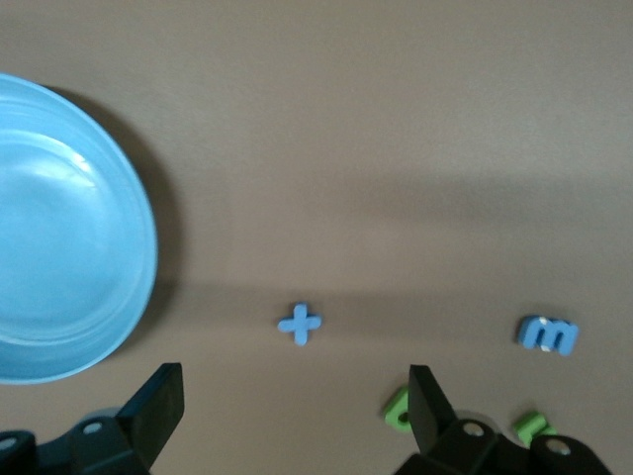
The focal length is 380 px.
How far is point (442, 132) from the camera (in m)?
0.252
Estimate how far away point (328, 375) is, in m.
0.286
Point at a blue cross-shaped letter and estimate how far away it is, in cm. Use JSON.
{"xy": [302, 322], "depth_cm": 27.1}
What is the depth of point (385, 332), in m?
0.280
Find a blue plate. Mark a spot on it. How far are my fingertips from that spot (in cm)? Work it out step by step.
Where the fingertips would meet: at (295, 386), depth ≈ 16.4 cm
Blue plate: at (77, 232), depth ≈ 25.8 cm
Ahead = object depth - fingertip depth = 25.8 - 16.4 = 9.4 cm
Right of the fingertips ≈ -15.4 cm
Down from the fingertips ≈ -6.9 cm
Distance = √(ahead² + right² + down²) = √(9.4² + (-15.4)² + (-6.9)²) = 19.3 cm
